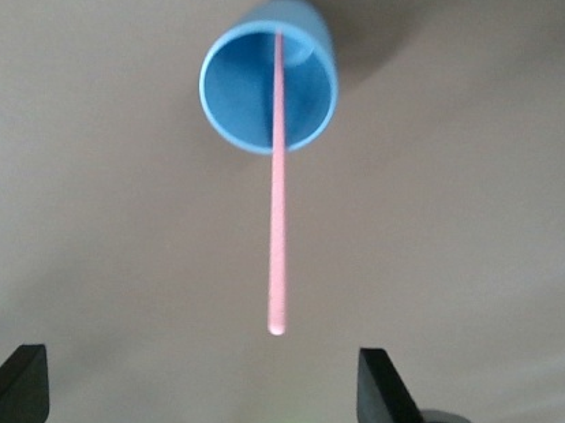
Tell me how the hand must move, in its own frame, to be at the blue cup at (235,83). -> right by 0.3 in; up by 3.6 in; forward by 7.6 in
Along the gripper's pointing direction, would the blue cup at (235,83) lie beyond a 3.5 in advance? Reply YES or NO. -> YES
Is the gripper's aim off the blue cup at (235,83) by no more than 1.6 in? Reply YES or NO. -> NO
